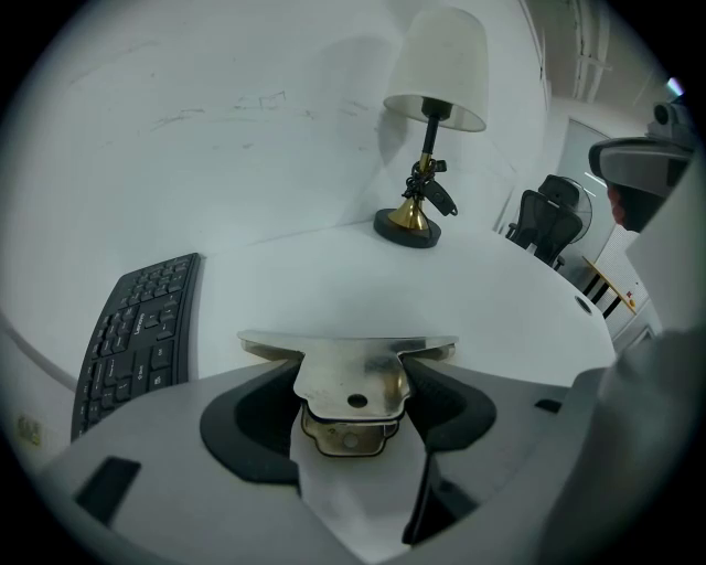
How far would I have to move to get from the clip at x=348, y=372 to the point at x=460, y=301 in a straight line, in inches?
7.2 in
How far apart are the point at x=385, y=373 and the point at x=269, y=184 in real space, point to point, in inches?
10.3 in
Estimate the extra distance from the camera to the point at x=460, y=301 compared with the clip at x=348, y=372. [inches]
4.5 in
Give me the depth of the point at x=385, y=373. [inches]
3.1 in
